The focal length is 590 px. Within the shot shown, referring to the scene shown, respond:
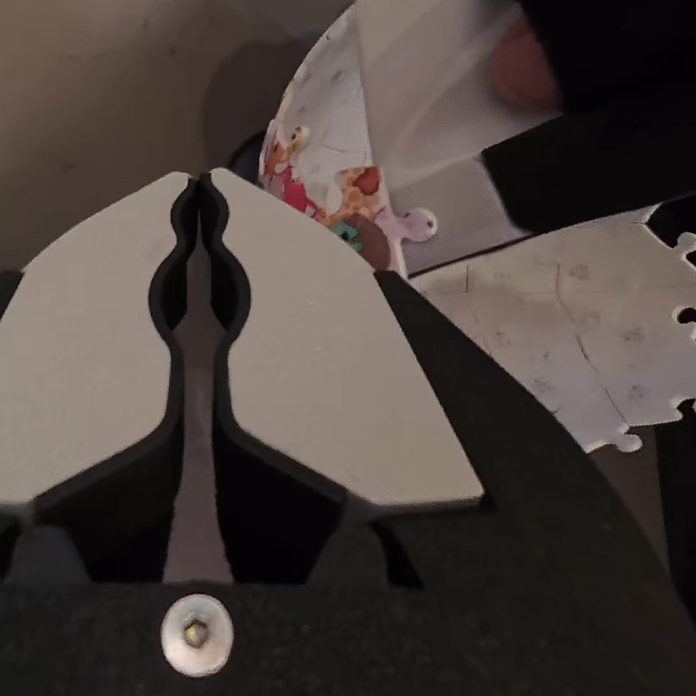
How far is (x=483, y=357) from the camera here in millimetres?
89

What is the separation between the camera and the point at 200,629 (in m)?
0.06

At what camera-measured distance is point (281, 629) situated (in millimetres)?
55

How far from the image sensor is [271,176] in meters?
0.13

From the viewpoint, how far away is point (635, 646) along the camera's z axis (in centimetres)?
6.6

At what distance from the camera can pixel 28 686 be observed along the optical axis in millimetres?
48

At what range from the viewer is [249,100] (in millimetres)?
188

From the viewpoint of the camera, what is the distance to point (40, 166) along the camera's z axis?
5.12 inches

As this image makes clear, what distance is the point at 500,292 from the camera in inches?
8.74
